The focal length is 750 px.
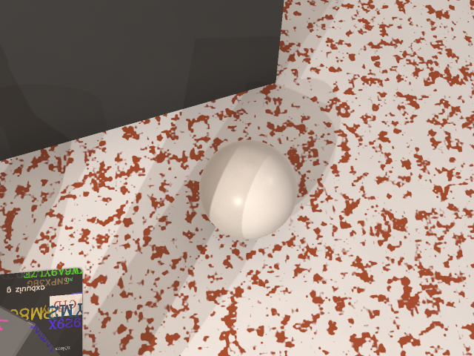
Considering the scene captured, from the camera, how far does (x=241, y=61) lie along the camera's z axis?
0.468 metres

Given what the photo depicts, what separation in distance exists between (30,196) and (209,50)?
0.140 metres

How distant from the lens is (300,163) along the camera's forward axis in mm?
474

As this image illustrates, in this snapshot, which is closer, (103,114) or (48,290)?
(48,290)

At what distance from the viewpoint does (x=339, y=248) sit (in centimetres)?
44.8

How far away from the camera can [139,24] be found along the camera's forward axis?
40.6 centimetres

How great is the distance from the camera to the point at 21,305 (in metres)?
0.429

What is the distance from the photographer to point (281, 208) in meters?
0.414

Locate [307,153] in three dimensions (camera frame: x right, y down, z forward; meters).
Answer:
(0.045, -0.016, 0.478)

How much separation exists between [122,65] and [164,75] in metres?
0.031

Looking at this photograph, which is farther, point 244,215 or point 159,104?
point 159,104

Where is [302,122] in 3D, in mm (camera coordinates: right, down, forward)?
(42, -36, 488)

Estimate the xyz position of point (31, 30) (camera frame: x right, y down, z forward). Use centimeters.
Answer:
(-10.4, -7.5, 38.1)

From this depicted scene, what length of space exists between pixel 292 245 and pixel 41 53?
0.589ft

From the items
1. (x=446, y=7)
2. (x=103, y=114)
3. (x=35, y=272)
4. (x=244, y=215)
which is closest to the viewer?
(x=244, y=215)

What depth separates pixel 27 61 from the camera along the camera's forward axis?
40.1 cm

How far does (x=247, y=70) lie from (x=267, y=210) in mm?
110

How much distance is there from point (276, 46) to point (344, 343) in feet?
0.599

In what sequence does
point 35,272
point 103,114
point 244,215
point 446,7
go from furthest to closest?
point 446,7, point 103,114, point 35,272, point 244,215

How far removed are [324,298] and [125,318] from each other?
0.373 feet

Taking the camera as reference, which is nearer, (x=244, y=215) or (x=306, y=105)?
(x=244, y=215)

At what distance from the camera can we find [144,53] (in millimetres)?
428

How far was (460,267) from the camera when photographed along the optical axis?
1.455ft
